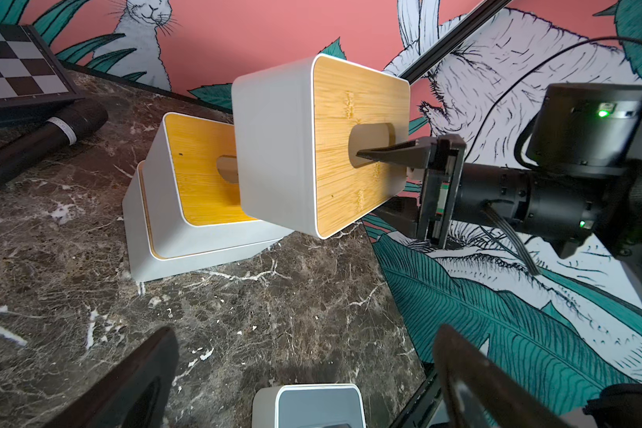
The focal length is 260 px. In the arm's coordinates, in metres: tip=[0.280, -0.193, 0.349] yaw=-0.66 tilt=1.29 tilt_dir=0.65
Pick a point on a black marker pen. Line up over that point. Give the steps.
Black marker pen: pixel (15, 156)
Going straight down, the gripper lands at: (99, 406)
Error right in the picture: about -0.188 m
Error up in the picture: about 0.210 m
Picture right, in the arm's axes = (cos(yaw), sin(yaw)) = (cos(-0.66), sin(-0.66)) = (0.790, -0.613)
Picture up, in the arm's axes = (-sin(yaw), cos(yaw)) = (0.613, 0.790)
Move = error right * picture right + error up * picture up = -0.188 * (0.790, -0.613) + 0.210 * (0.613, 0.790) = (-0.020, 0.281) m
Goal = tip + move = (0.280, -0.193) + (-0.020, 0.281) = (0.260, 0.088) m
Distance to move = sqrt((-0.020)^2 + 0.281^2) = 0.282 m
Lined up to begin with (within 0.02 m)? 0.282 >= 0.02, so no
